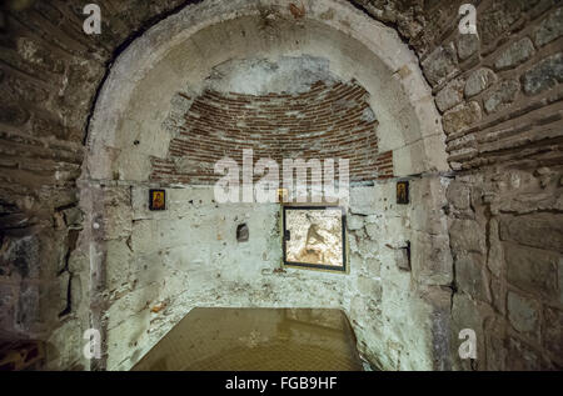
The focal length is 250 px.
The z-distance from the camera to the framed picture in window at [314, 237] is 2.121 meters.
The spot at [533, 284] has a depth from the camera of 0.843 meters.
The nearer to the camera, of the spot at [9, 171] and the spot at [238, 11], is the spot at [9, 171].
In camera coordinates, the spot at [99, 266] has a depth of 1.280 meters.
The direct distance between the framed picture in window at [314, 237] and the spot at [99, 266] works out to 1.487 meters.
